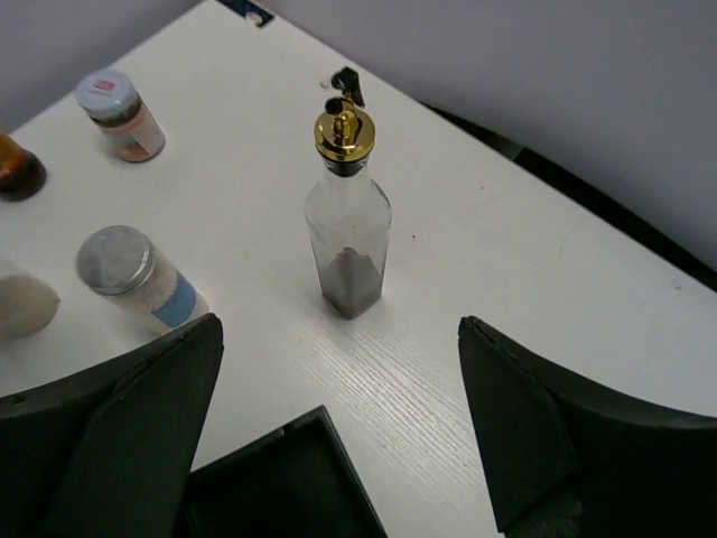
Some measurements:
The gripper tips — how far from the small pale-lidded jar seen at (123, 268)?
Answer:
Looks like 26.1 centimetres.
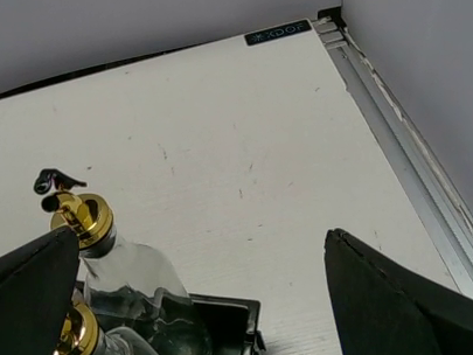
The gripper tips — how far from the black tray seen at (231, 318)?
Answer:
Looks like 29.2 centimetres.
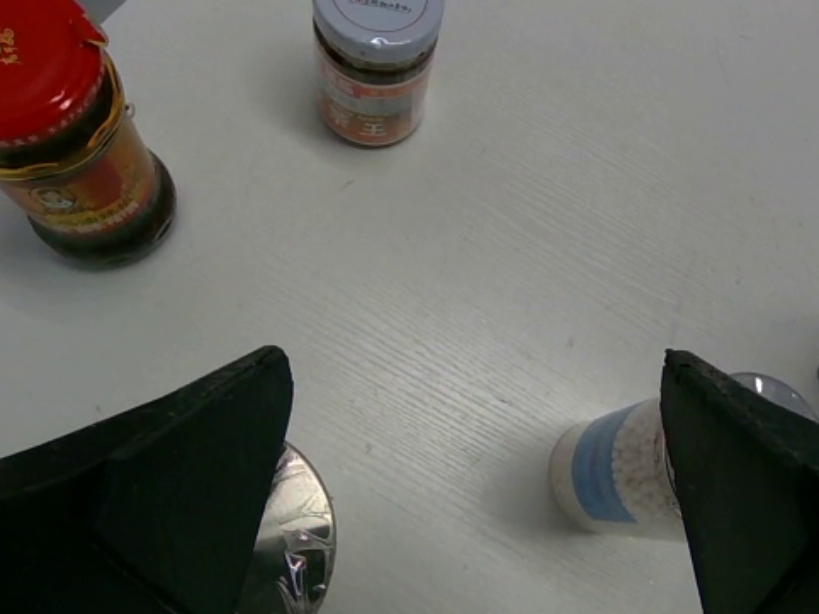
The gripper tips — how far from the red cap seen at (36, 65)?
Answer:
Looks like 18.9 centimetres.
